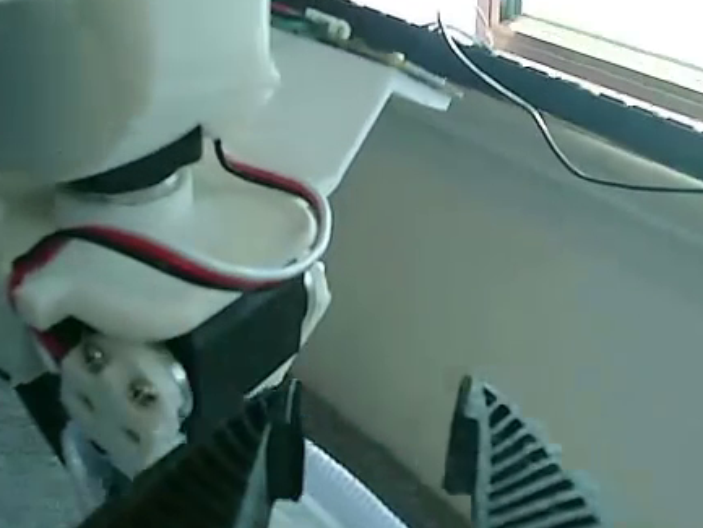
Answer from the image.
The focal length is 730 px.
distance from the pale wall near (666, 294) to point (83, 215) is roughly 0.351 metres
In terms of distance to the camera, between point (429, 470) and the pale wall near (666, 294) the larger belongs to point (429, 470).
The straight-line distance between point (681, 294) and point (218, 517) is 0.373 metres.
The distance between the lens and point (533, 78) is 0.436 metres.
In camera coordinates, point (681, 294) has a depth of 0.408 metres.
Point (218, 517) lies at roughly 0.094 metres from the camera.
